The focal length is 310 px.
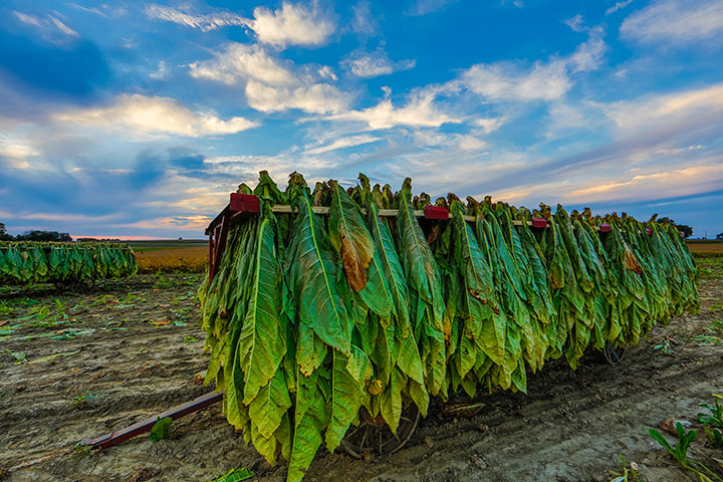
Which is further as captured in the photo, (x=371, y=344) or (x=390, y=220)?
(x=390, y=220)

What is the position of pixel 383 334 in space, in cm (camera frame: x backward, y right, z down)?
(-209, 15, 63)

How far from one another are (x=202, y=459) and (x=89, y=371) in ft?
10.6

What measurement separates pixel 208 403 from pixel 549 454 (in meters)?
3.19

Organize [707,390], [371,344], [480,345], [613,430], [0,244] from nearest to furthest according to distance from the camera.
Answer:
[371,344], [480,345], [613,430], [707,390], [0,244]

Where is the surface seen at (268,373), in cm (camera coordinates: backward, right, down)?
(-178, -53, 76)

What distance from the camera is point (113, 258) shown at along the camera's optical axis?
41.5 ft

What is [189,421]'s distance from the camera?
128 inches

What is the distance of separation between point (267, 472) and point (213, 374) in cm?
99

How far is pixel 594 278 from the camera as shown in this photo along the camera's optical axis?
11.5ft

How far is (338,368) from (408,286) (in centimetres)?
76

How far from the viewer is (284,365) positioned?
6.25ft

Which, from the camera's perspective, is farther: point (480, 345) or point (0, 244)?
point (0, 244)

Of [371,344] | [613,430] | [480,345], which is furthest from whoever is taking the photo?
[613,430]

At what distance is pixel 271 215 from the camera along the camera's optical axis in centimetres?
214

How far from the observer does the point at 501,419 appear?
3172 millimetres

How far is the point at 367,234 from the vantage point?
2139 mm

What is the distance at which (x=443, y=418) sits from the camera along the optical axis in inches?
125

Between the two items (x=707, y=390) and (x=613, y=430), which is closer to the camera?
(x=613, y=430)

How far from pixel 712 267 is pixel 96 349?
29.7m

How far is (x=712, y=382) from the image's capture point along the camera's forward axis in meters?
3.91

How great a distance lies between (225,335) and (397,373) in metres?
1.21

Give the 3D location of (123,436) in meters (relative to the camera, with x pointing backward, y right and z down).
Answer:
(-2.82, -2.16, 1.77)
